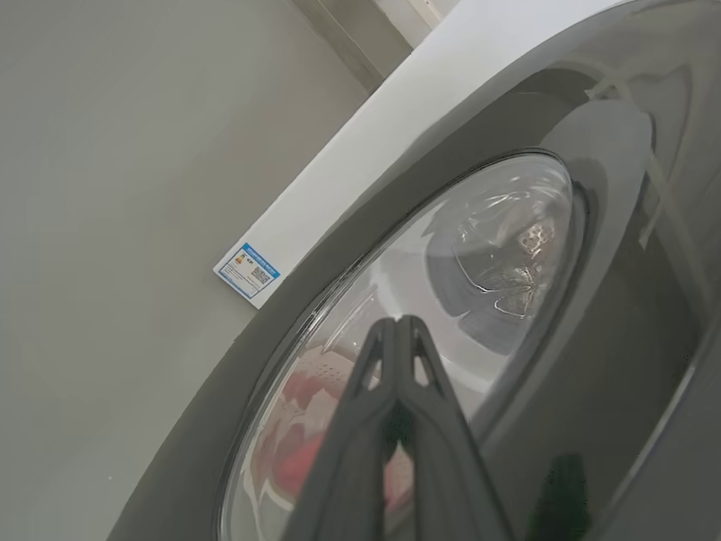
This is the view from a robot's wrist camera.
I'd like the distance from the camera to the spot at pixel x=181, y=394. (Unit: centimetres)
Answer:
60.3
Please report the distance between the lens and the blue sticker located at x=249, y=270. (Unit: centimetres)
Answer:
68.7
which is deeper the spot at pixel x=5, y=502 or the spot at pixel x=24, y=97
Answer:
spot at pixel x=24, y=97
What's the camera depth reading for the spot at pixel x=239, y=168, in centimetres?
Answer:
75.6
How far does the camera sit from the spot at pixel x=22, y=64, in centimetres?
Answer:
61.1
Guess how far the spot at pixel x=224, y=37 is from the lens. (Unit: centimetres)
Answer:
81.6
